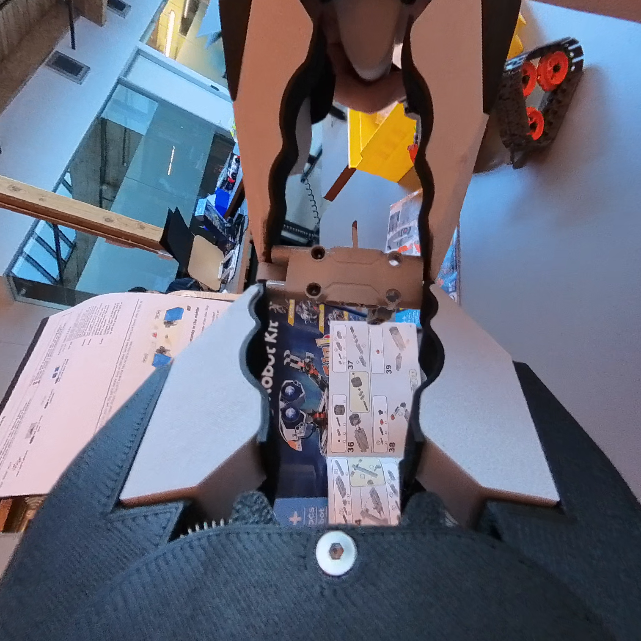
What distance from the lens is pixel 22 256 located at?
393.7 centimetres

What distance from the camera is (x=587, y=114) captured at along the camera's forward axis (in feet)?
1.089

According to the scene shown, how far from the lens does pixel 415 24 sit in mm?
115

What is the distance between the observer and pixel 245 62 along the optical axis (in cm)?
12.7

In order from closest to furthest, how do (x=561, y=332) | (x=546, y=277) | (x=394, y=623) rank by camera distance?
(x=394, y=623) < (x=561, y=332) < (x=546, y=277)

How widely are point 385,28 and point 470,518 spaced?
0.177 metres

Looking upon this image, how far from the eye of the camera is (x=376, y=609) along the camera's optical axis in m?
0.045

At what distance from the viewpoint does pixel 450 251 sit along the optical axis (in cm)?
46.3

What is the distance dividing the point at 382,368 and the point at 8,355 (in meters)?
4.868

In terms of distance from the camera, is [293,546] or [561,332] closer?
[293,546]

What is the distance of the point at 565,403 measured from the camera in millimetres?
291

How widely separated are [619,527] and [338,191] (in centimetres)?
99.7

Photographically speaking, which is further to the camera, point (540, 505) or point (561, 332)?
point (561, 332)

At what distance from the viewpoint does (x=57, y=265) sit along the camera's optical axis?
4114 mm

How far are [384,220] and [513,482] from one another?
2.074 feet

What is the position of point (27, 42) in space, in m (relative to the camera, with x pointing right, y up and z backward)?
(-3.852, 3.704, -4.818)

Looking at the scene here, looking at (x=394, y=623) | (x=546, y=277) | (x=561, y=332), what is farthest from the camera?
(x=546, y=277)

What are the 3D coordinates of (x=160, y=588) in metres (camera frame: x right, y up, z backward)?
(-0.022, -0.037, -0.049)

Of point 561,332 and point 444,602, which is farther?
point 561,332

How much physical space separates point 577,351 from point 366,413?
0.240 meters

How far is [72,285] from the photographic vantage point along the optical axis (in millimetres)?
4104

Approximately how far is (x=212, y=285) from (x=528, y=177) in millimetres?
2086

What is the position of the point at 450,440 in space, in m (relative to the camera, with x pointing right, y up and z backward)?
(0.027, -0.025, -0.069)
